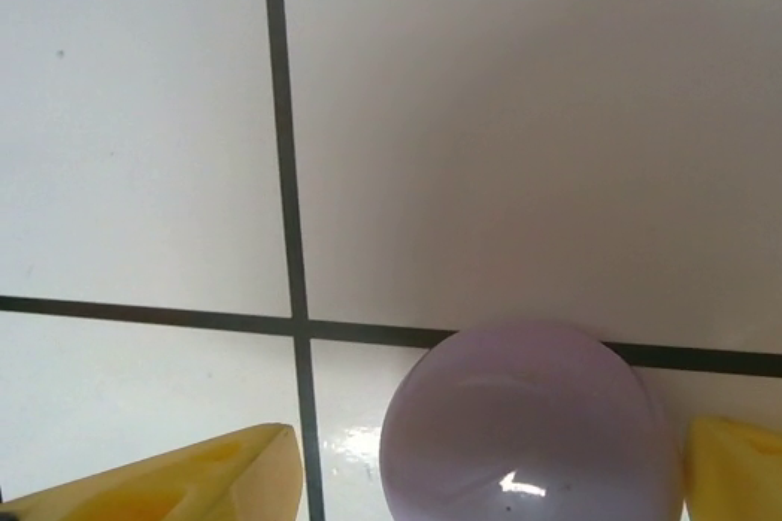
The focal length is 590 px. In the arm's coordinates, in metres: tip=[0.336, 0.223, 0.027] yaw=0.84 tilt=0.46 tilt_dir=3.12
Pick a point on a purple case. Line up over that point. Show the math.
Purple case: at (521, 451)
Spot straight below the gripper: (490, 452)
Gap right in the image ≈ 0.006 m
Gap up in the image ≈ 0.001 m
Image right, in the arm's axes = (cos(yaw), sin(yaw)) = (cos(0.84), sin(0.84)) = (0.667, 0.745)
Image up, in the arm's axes = (-sin(yaw), cos(yaw)) = (-0.745, 0.667)
Move = gap right × image right + gap up × image up = 0.006 × (0.667, 0.745) + 0.001 × (-0.745, 0.667) = (0.003, 0.005) m
Goal = tip + move = (0.336, 0.223) + (0.003, 0.005) = (0.339, 0.228) m
Distance to move = √(0.003² + 0.005²) = 0.006 m
Lined up already (within 0.02 m)? 0.006 < 0.02, so yes
